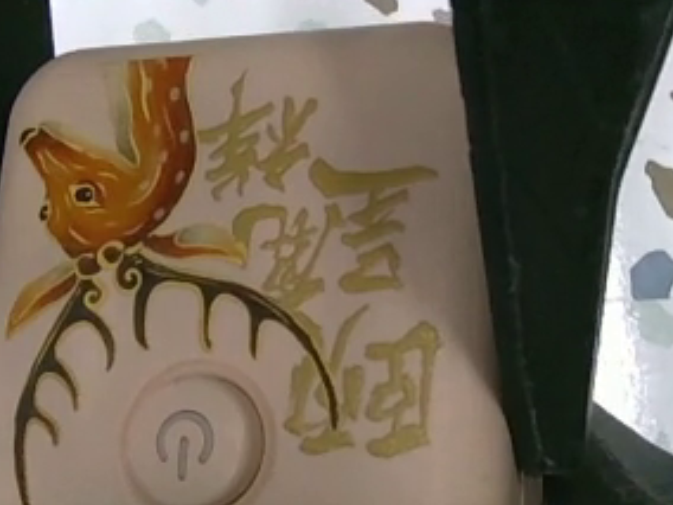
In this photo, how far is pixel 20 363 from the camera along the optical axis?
9.4cm

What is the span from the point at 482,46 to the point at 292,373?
0.039m

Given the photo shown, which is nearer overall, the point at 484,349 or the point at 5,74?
the point at 484,349

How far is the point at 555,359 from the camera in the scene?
0.260ft

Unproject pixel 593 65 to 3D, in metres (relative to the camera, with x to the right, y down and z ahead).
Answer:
(0.017, -0.012, 0.059)

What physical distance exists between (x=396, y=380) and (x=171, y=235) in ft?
0.089

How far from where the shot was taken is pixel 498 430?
84 millimetres

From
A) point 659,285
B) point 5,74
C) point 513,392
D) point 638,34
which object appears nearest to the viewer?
point 638,34

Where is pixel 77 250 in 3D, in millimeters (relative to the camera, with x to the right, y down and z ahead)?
(-27, 0, 95)

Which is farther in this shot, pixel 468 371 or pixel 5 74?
pixel 5 74

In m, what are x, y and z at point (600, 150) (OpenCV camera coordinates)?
(0.018, -0.007, 0.064)

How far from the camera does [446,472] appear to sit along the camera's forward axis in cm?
8.1

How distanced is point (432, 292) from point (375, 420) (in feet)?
0.041

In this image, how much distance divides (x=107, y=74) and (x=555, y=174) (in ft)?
0.179

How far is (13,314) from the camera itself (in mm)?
95

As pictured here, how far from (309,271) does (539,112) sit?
3.2 centimetres

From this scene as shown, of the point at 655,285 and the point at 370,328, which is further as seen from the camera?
the point at 655,285

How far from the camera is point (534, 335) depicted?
0.077 meters

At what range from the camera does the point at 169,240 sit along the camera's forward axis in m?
0.093

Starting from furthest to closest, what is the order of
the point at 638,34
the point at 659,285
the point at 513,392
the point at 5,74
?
the point at 659,285 → the point at 5,74 → the point at 513,392 → the point at 638,34

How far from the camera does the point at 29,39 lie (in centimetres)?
11.3

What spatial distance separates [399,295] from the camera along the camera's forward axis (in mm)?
85
